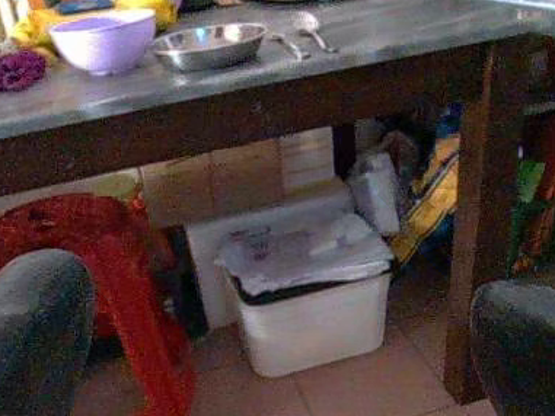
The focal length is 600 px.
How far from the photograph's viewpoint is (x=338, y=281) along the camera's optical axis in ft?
3.602

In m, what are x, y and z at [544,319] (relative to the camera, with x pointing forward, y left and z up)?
(0.084, -0.037, -0.016)

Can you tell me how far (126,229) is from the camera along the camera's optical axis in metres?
0.908

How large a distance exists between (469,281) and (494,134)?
25.2 centimetres

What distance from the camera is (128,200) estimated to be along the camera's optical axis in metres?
1.190

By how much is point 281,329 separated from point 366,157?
0.430 meters

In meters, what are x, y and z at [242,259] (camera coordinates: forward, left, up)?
(1.139, 0.070, -0.102)

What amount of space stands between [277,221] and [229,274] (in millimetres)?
172

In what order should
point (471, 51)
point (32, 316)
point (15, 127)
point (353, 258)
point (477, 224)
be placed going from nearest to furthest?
point (32, 316), point (15, 127), point (471, 51), point (477, 224), point (353, 258)

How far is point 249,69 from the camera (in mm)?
690

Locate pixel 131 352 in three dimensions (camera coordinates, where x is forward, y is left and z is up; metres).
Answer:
(0.901, 0.231, -0.230)

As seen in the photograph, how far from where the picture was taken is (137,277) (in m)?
0.890

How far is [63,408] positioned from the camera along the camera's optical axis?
0.084 m

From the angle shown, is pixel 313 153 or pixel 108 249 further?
pixel 313 153

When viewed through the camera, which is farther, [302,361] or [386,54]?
[302,361]

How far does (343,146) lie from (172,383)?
692 mm

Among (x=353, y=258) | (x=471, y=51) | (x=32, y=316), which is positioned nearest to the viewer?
(x=32, y=316)

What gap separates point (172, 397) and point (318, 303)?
325mm

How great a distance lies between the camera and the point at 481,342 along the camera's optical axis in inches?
3.90

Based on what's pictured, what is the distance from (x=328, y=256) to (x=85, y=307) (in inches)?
40.73

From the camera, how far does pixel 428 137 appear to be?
1249 millimetres

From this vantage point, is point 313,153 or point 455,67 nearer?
point 455,67

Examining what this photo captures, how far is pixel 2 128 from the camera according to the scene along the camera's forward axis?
0.618 m
